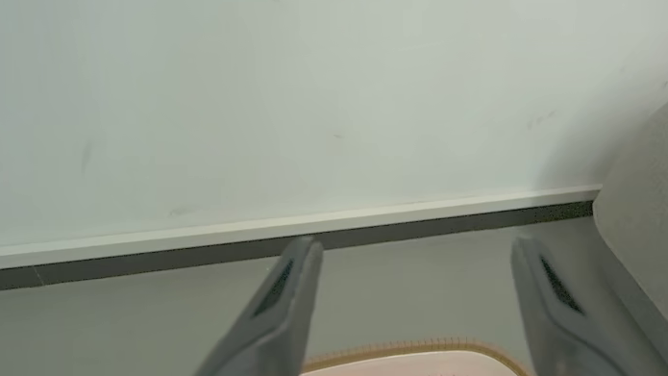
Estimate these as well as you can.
**Question:** Please tell me the depth of point (204, 270) as seen from the camera.
A. 68 cm
B. 34 cm
**Answer:** A. 68 cm

**Question:** Is the gap between the camera and point (588, 184) smaller than 40 cm?
A. No
B. Yes
**Answer:** A. No

**Question:** I want to know how far point (581, 355) is from the camera. (Unit: cm) Roughly is fine.
**Answer:** 7 cm

**Question:** Point (188, 229) is how far from point (480, 217)?
A. 43 cm
B. 22 cm
C. 31 cm
D. 61 cm
**Answer:** A. 43 cm

**Question:** Where along the depth axis is point (272, 188), counting from the camera?
A. 41 cm
B. 27 cm
C. 63 cm
**Answer:** C. 63 cm

**Question:** Is point (206, 237) less than 40 cm from the camera?
A. Yes
B. No
**Answer:** B. No

